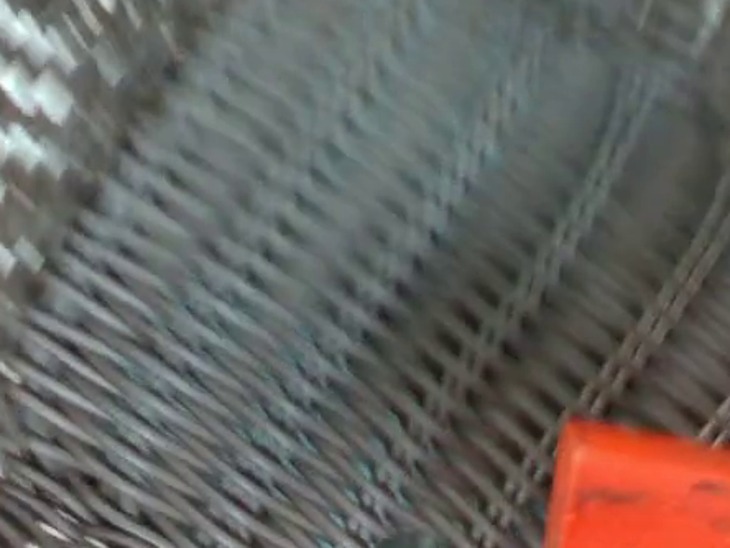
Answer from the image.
depth reading for the spot at (x=112, y=430):
201 millimeters
the spot at (x=513, y=73) observed depth:
191 millimeters
nearest to cam (the spot at (x=56, y=280)|the spot at (x=594, y=468)):
The spot at (x=594, y=468)
